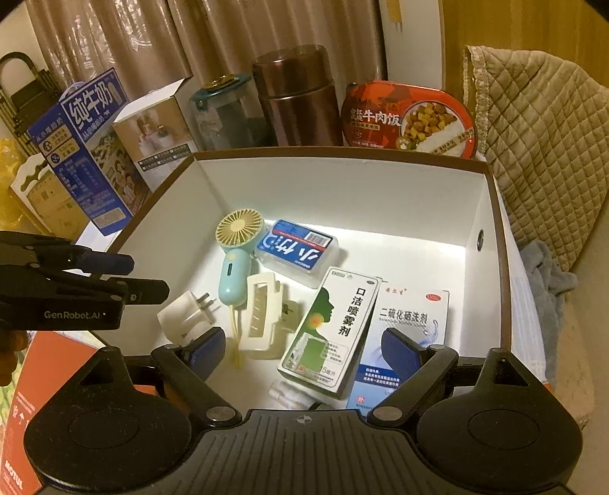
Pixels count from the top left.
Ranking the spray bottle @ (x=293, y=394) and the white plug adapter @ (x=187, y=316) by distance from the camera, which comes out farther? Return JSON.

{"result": "white plug adapter"}

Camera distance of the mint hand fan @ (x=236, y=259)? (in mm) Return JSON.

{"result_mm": 311}

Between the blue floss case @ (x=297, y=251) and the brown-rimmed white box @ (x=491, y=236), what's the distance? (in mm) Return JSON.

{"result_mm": 189}

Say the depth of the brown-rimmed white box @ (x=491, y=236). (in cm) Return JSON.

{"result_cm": 18.7}

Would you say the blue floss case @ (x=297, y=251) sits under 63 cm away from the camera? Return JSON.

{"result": true}

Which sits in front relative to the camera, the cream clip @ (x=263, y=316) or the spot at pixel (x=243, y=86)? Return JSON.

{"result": "cream clip @ (x=263, y=316)"}

